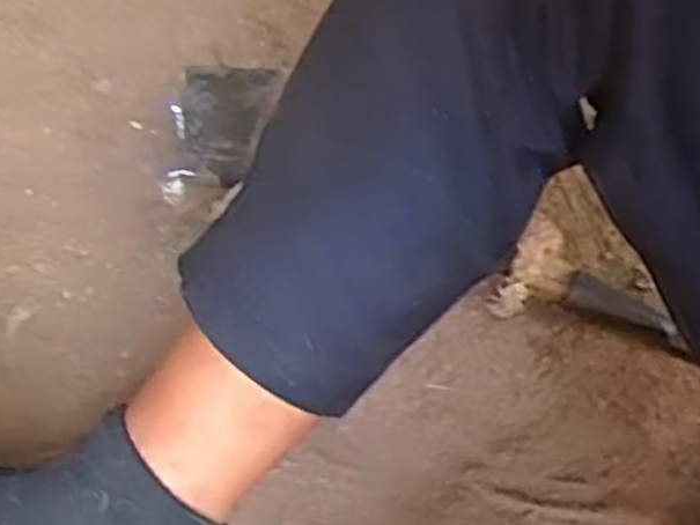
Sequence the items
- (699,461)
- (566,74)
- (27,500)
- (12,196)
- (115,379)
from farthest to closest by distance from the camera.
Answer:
(12,196) → (115,379) → (699,461) → (27,500) → (566,74)

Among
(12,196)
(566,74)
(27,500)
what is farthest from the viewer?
(12,196)

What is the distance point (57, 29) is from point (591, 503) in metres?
0.549

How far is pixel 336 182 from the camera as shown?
0.398m

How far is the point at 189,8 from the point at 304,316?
0.472 metres

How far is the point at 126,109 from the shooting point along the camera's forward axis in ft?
2.376

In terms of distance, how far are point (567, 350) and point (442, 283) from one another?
249mm

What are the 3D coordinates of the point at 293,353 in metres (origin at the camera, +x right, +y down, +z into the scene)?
(-0.024, 0.038, 0.384)

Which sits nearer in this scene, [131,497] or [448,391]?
[131,497]

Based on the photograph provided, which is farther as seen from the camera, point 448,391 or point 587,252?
point 587,252

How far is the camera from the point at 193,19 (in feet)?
2.531

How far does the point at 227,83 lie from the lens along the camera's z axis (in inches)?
28.75

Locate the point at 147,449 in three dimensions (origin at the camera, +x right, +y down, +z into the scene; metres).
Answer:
(-0.086, 0.079, 0.390)

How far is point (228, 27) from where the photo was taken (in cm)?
77.2

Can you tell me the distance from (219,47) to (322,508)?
0.396 meters

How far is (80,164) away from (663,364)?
0.444 metres

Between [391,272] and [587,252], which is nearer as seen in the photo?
[391,272]

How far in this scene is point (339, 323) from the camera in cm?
38.2

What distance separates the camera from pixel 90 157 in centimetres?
70.6

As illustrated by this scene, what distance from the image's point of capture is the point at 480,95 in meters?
0.364

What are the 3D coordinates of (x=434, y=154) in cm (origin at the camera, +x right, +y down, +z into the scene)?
(3.4, -4.3, 36.8)

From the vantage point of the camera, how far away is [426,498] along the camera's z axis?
1.787 ft

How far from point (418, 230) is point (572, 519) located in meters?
0.244
